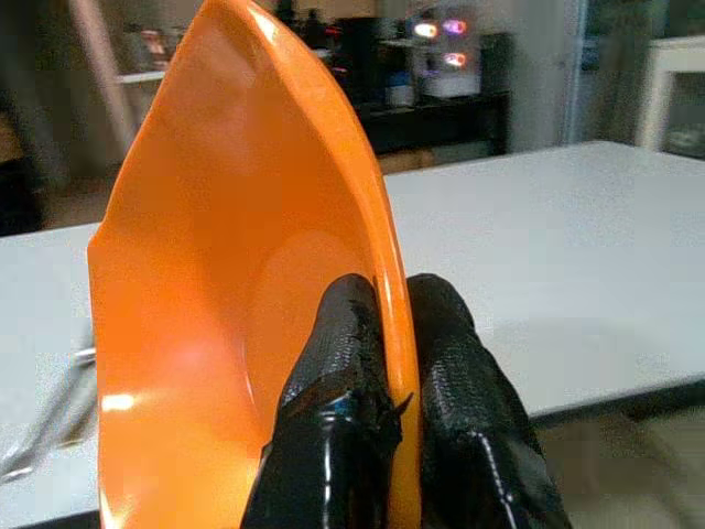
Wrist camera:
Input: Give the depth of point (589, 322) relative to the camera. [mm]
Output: The depth is 382 millimetres.
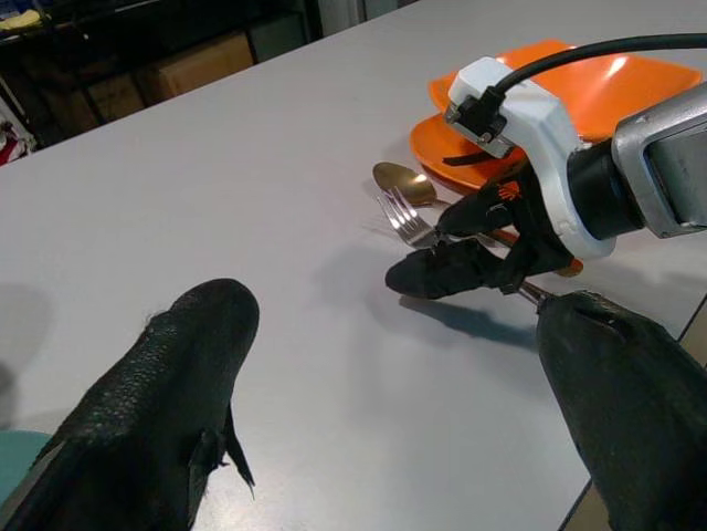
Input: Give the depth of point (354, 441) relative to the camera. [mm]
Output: The depth is 237 millimetres.
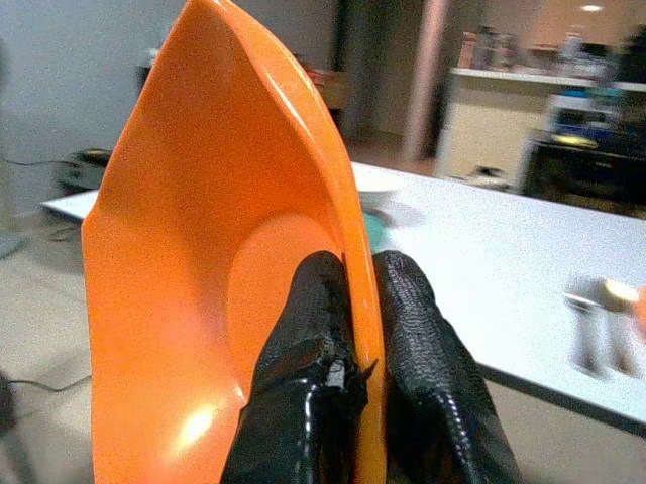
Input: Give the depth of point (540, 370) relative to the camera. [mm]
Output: The depth is 369 millimetres.
